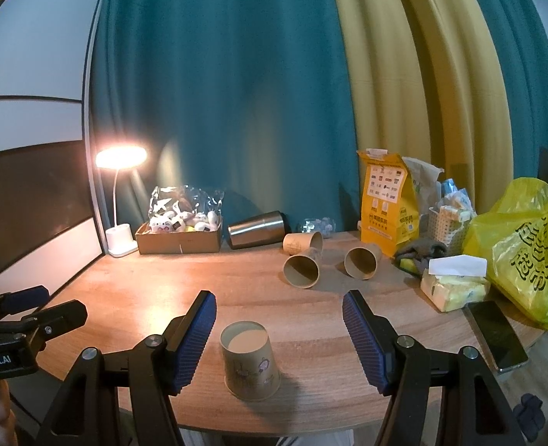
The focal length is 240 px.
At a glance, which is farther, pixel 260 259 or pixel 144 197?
pixel 144 197

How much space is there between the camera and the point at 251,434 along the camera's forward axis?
180 millimetres

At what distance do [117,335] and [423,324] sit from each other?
20.45 inches

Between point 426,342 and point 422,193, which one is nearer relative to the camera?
point 426,342

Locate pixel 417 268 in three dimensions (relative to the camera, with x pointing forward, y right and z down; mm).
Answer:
(432, 303, 93)

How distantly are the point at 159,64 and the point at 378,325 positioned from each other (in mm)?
803

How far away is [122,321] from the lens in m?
0.352

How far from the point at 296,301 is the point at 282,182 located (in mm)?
389

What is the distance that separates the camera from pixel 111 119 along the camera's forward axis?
553mm

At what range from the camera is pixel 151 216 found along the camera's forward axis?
62.5 cm

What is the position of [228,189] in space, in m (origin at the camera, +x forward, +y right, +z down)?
(0.718, -0.140, -0.101)

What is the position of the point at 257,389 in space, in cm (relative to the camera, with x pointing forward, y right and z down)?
(22.3, -2.0, 18.8)

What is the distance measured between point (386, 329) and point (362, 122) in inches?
27.58

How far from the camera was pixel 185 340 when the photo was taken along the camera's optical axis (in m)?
0.078

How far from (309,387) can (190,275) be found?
38.2 centimetres

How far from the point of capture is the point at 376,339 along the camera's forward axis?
7.4 cm

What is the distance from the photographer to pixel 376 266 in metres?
0.439

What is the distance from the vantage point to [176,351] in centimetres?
7.1

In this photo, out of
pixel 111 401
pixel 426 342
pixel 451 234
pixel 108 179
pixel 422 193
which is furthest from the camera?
pixel 108 179

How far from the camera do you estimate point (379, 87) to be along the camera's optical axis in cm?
58.4

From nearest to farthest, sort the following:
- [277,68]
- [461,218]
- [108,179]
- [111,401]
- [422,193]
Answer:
1. [111,401]
2. [461,218]
3. [422,193]
4. [277,68]
5. [108,179]

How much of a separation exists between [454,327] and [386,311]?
0.425 feet

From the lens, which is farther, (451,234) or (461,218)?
(451,234)
